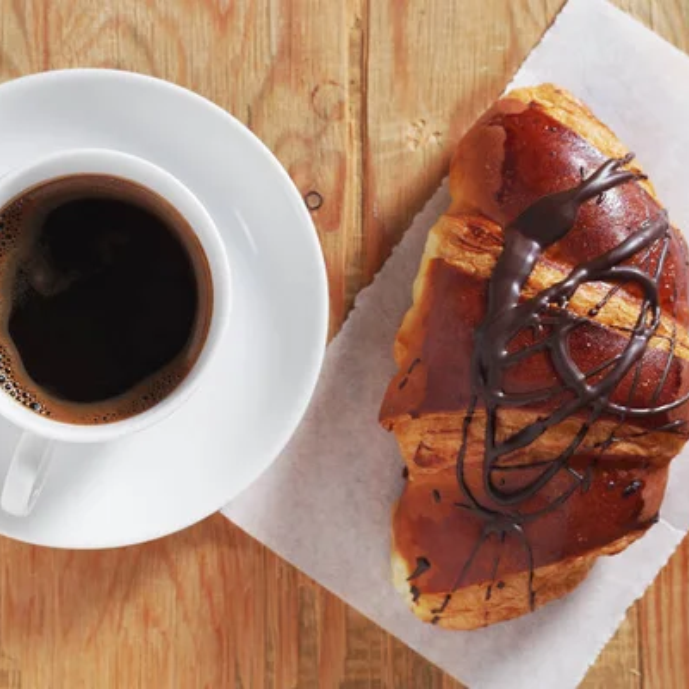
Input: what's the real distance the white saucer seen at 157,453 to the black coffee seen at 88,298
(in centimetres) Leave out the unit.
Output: 5.4
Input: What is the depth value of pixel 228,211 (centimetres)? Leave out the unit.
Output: 50.2
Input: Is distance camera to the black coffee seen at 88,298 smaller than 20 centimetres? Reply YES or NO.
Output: NO
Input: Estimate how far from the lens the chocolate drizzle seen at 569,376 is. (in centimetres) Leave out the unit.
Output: 48.7
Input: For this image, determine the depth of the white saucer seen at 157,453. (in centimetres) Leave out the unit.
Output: 50.5
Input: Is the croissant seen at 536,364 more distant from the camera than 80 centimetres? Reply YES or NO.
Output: NO
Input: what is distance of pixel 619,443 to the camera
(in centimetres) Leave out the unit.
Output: 49.9
